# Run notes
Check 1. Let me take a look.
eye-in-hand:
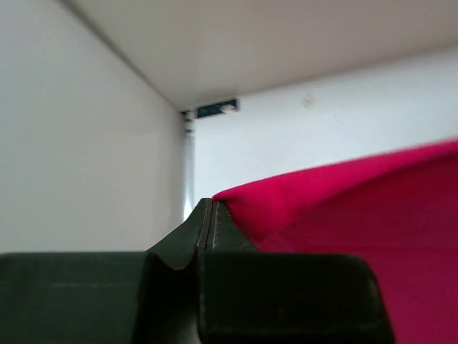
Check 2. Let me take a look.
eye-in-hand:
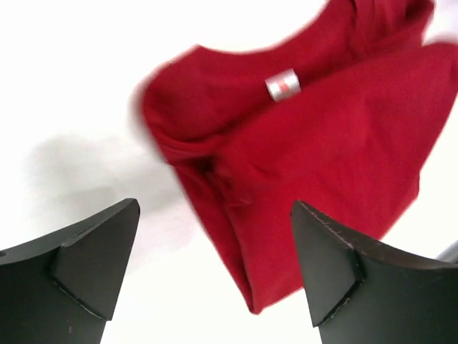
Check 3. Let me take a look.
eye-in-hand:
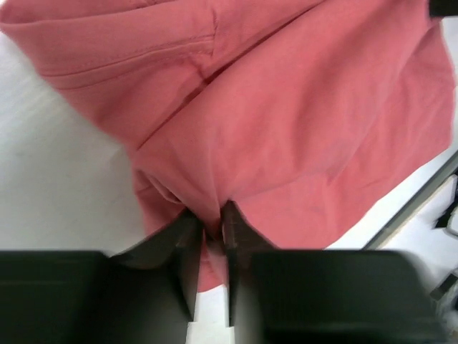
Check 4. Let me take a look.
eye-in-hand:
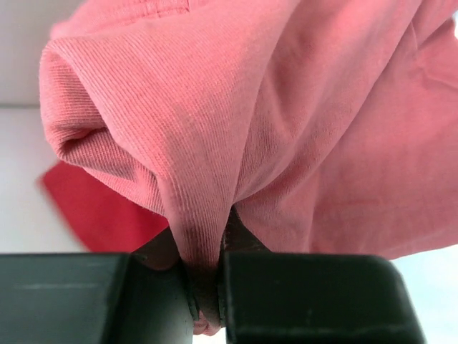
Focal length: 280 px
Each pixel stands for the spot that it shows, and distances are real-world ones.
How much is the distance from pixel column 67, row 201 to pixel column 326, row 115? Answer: 35.1cm
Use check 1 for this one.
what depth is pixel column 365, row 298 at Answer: 3.1cm
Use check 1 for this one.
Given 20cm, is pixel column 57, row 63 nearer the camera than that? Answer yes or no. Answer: no
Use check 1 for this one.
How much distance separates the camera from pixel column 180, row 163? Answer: 68.3cm
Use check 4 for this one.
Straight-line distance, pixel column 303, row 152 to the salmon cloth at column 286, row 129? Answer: 2.4cm
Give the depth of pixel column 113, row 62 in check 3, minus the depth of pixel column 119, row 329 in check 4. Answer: 8.2cm
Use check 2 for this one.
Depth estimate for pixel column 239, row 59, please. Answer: 19.3cm
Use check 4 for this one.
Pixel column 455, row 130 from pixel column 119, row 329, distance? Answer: 21.1cm
